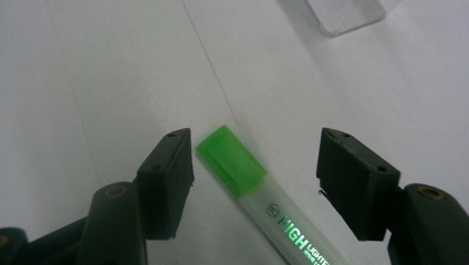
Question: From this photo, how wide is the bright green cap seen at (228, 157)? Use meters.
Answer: About 0.023 m

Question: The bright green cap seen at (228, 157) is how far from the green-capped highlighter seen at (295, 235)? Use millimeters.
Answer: About 57 mm

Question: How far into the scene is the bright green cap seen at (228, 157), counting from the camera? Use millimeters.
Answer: About 140 mm

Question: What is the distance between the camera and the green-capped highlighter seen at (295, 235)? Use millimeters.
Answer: About 132 mm

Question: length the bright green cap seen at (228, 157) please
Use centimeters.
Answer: About 4.1 cm

